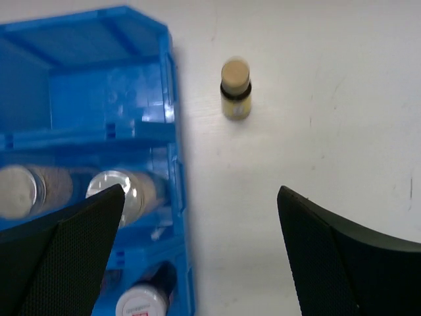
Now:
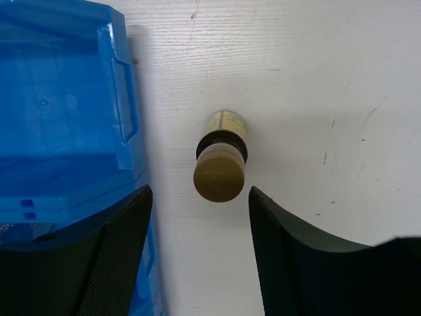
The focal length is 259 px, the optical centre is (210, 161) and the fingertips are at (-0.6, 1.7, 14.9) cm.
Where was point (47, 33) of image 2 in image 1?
[125, 46]
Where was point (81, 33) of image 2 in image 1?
[144, 50]
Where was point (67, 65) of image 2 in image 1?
[131, 70]
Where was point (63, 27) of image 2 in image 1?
[137, 39]
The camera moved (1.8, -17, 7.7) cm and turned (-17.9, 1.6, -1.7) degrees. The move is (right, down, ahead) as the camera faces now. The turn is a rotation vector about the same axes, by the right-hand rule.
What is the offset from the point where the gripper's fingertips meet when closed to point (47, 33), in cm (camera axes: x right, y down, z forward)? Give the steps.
In image 1: (125, 46)
Lens distortion: small
Without the rotation = (125, 46) rotated by (17.9, -1.6, 1.7) degrees = (102, -77)
Shift in y = -77 - 33 = -110 px
Pixels from centre = -77 - 161 = -238 px
Depth = (focal length · move down - pixels from centre · move ahead) / shift = (259 · (-17) - (-238) · 7.7) / (-110) = (-4403 - (-1832.6)) / (-110) = -2570.4 / (-110) = 23.4 cm
Right of the camera ≈ -15.0 cm
Down from the camera ≈ -11.8 cm
Offset = (right, down, depth) - fingertips = (-15.0, -11.8, 23.4) - (-0.6, 1.7, 14.9) = (-14.4, -13.5, 8.5) cm
Would closing now pinch that exact spot? no
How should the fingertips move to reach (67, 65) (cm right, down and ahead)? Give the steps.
In image 1: (131, 70)
Lens distortion: small
Without the rotation = (131, 70) rotated by (17.9, -1.6, 1.7) degrees = (112, -41)
Shift in y = -41 - 65 = -106 px
Pixels from centre = -41 - 161 = -202 px
Depth = (focal length · move down - pixels from centre · move ahead) / shift = (259 · (-17) - (-202) · 7.7) / (-106) = (-4403 - (-1555.4)) / (-106) = -2847.6 / (-106) = 26.9 cm
Right of the camera ≈ -15.2 cm
Down from the camera ≈ -10.1 cm
Offset = (right, down, depth) - fingertips = (-15.2, -10.1, 26.9) - (-0.6, 1.7, 14.9) = (-14.6, -11.8, 12.0) cm
Would closing now pinch that exact spot? no
